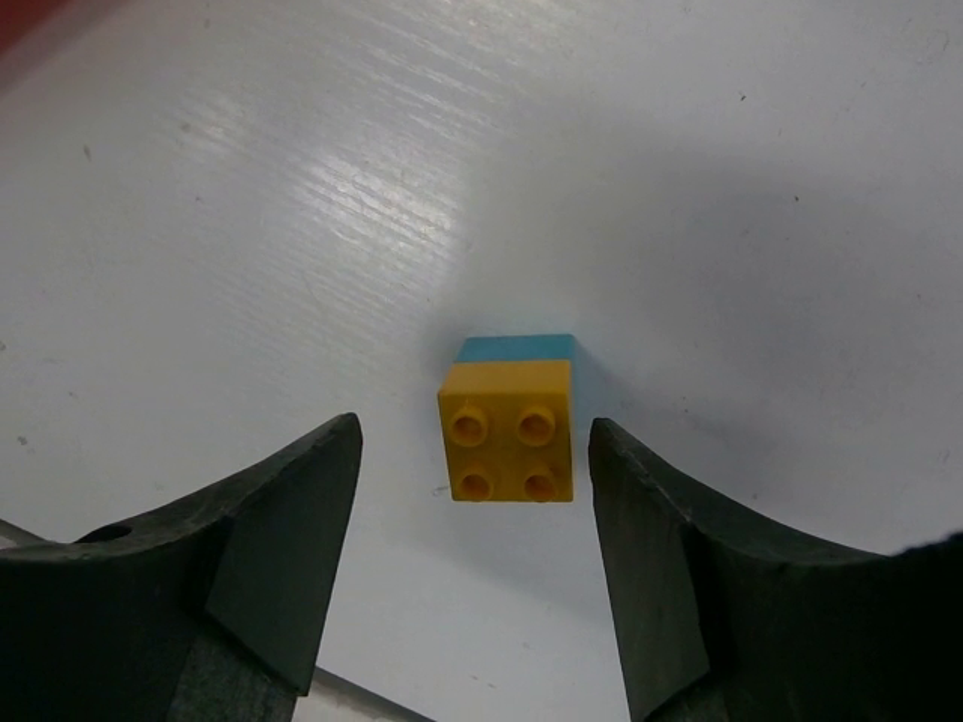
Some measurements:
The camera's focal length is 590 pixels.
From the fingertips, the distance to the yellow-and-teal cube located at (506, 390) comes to 1.8 centimeters.
